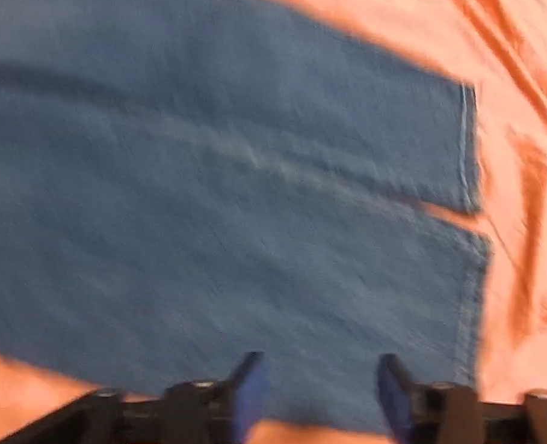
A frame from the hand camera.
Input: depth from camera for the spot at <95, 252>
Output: It's about 10.8 inches away.
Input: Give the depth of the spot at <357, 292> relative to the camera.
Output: It's roughly 11.1 inches from the lens.
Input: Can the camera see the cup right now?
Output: no
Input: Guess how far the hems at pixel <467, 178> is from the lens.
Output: Approximately 13.3 inches.
